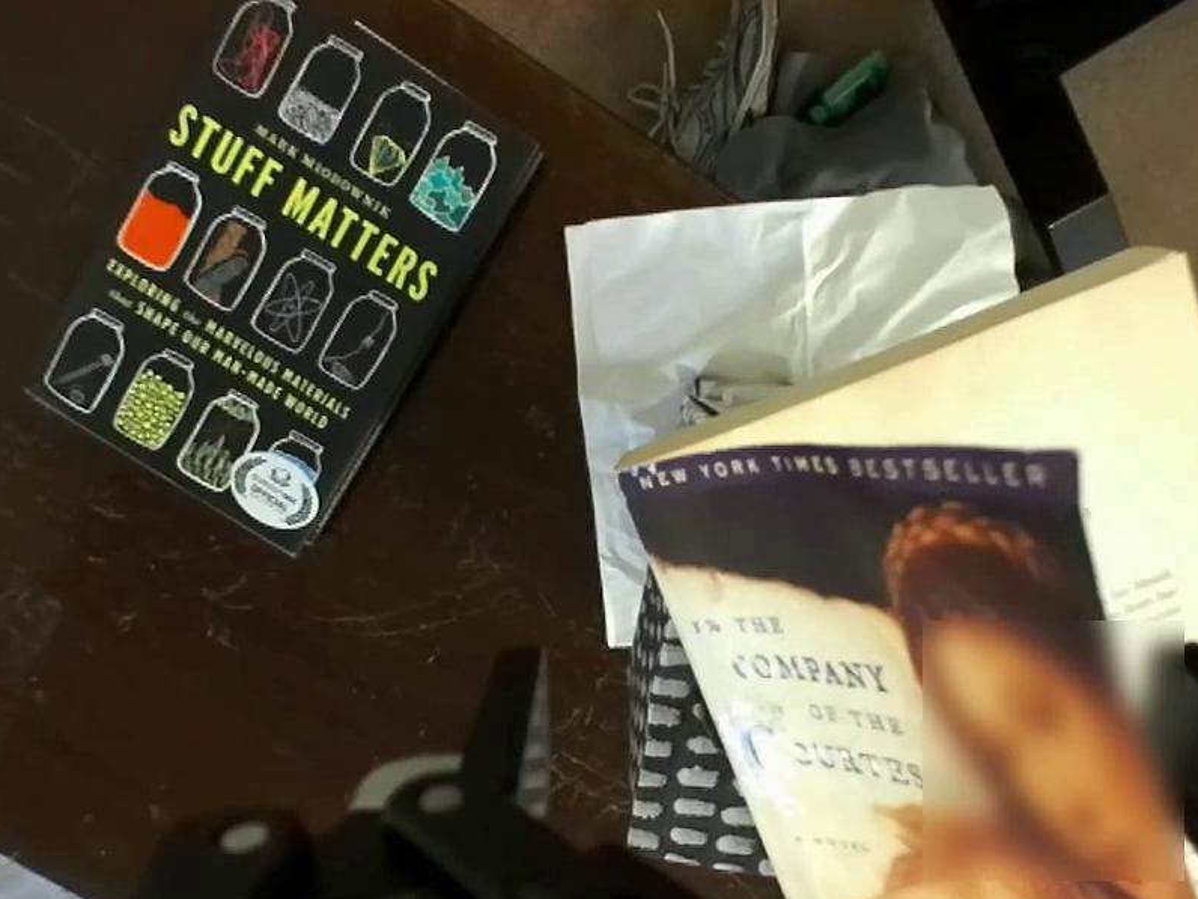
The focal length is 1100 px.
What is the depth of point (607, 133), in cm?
49.7
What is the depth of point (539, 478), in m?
0.532
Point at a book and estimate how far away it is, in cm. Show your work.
Location: (328, 182)
Edges: (155, 471), (404, 56)
Apparent size = sqrt((404 - 155)^2 + (471 - 56)^2) = 484 px
Actual size: about 22.4 cm
Distance from the camera = focal length * actual size / apparent size = 1100 * 22.4 / 484 = 50.9 cm
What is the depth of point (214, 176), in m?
0.492
